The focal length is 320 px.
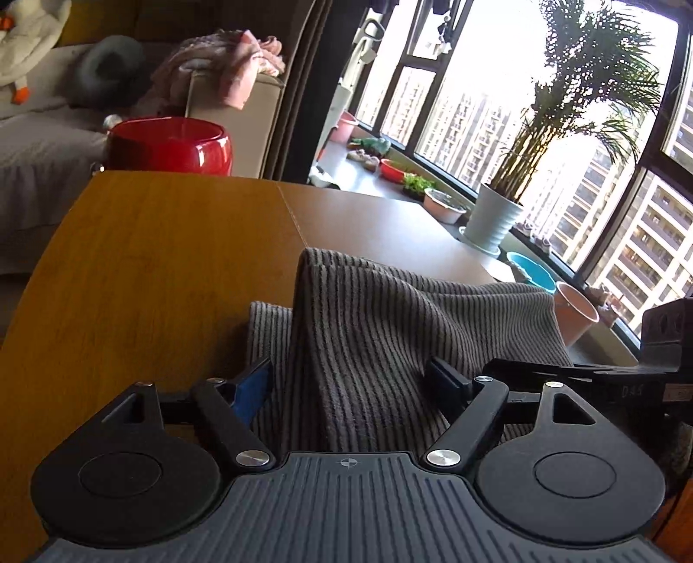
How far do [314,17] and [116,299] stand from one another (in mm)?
1006

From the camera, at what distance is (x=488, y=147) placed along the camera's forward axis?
7.427 ft

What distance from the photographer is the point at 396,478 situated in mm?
56

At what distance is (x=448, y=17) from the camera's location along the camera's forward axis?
2090 mm

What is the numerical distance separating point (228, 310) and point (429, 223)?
0.39m

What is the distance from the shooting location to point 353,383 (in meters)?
0.13

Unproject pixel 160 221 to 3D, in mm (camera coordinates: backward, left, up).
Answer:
(-291, 193, 66)

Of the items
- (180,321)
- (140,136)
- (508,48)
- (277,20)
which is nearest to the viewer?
(180,321)

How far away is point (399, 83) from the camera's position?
119.80 inches

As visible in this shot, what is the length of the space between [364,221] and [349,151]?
9.266ft

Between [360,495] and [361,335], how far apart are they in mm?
97

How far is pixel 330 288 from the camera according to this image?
0.520 feet

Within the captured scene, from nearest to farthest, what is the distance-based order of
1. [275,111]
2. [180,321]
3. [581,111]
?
1. [180,321]
2. [275,111]
3. [581,111]

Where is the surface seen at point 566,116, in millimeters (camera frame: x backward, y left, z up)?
(-1400, -1293, 999)

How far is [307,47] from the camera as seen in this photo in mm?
814

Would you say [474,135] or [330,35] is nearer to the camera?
[330,35]

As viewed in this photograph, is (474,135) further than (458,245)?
Yes

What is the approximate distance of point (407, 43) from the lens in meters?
2.76

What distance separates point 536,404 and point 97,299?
269mm

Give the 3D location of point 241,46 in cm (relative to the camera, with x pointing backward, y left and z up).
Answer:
(-59.6, 25.6, 57.9)

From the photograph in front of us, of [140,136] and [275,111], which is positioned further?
[275,111]

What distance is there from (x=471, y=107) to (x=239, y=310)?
2.83 m

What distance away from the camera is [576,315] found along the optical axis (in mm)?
1278
